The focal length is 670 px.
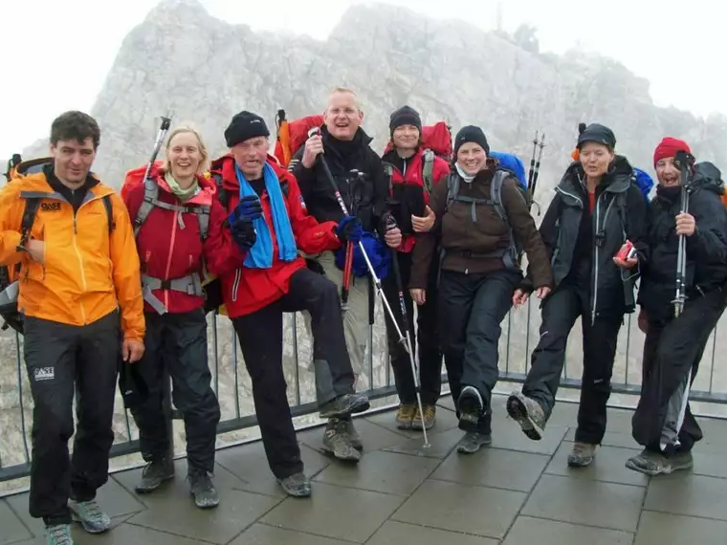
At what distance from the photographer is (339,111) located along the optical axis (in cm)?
484

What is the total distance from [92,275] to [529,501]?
2.97m

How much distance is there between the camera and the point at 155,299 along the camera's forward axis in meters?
4.03

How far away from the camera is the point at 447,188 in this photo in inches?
203

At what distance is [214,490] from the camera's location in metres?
4.32

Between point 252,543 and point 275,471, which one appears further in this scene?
point 275,471

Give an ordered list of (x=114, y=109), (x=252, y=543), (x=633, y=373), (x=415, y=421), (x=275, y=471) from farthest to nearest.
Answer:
(x=114, y=109), (x=633, y=373), (x=415, y=421), (x=275, y=471), (x=252, y=543)

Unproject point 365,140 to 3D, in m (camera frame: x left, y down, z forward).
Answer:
(-0.02, -1.00, 5.05)

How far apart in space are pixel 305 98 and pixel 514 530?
70.8 metres

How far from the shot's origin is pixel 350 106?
15.9ft

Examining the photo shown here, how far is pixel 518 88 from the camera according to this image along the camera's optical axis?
249ft

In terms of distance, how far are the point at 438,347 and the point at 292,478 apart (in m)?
1.77

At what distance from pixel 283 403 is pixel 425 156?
227 centimetres

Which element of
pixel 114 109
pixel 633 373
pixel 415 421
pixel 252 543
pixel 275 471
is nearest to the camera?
pixel 252 543

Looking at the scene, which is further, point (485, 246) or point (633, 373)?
point (633, 373)

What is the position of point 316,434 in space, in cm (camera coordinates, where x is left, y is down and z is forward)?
(39, 133, 548)

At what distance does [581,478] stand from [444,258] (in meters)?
1.84

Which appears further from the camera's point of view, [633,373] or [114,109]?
[114,109]

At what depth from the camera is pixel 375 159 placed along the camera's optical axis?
5031 millimetres

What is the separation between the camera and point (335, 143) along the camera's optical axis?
4.93m

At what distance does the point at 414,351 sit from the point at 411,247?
962 millimetres

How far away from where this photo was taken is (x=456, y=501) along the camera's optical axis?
13.9 feet

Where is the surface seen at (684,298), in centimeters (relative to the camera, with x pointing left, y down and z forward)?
(-210, 17, 437)
